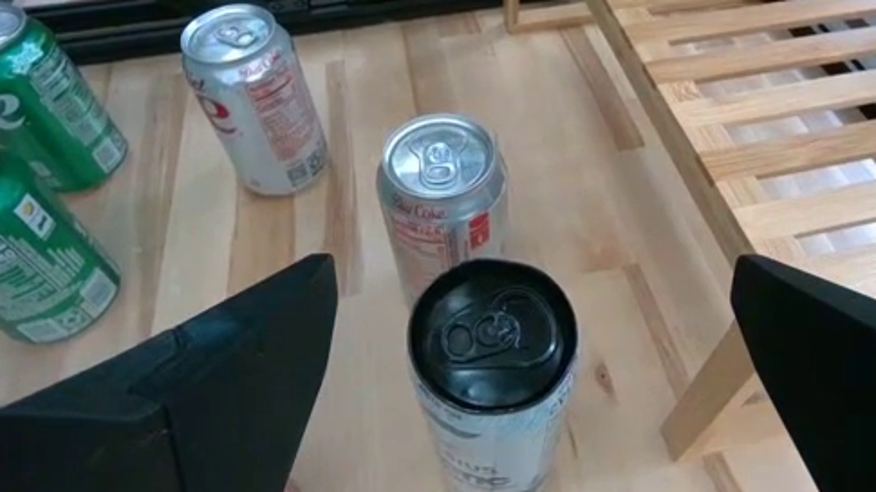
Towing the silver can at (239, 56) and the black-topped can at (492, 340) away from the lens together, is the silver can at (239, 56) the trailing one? no
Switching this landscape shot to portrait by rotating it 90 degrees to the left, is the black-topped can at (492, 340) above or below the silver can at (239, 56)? above
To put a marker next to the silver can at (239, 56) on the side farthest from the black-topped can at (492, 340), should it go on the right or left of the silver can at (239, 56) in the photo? left
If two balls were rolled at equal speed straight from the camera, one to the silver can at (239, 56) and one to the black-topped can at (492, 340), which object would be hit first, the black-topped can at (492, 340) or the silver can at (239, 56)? the black-topped can
